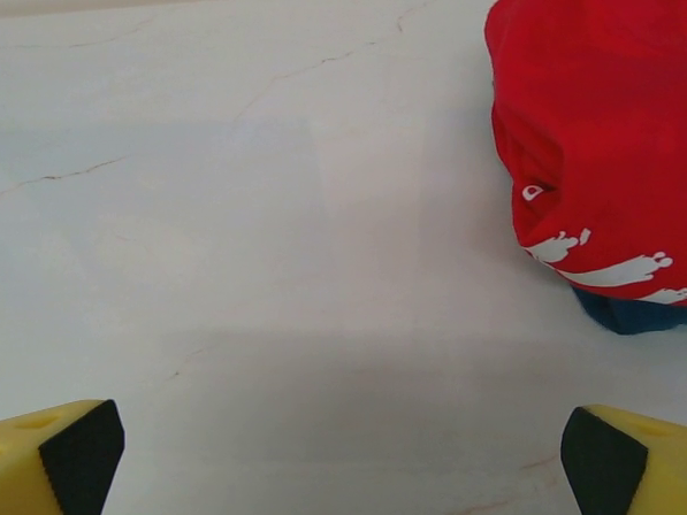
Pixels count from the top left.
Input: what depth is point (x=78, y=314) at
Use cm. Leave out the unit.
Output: 19.4
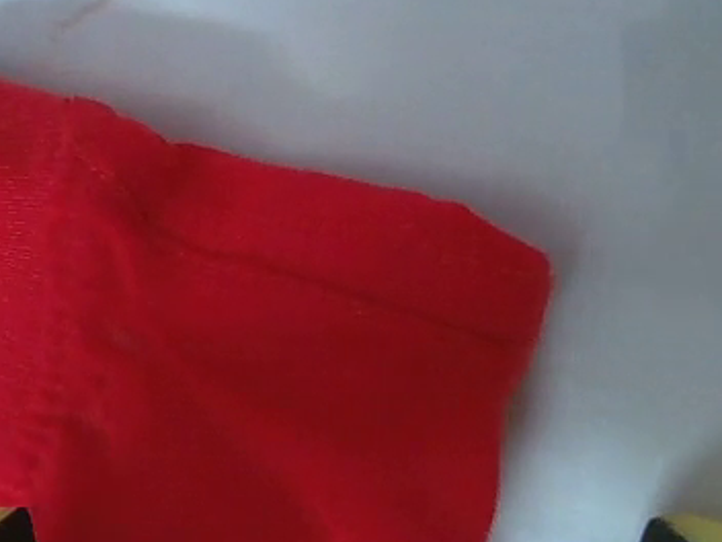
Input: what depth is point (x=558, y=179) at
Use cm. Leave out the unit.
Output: 9.1
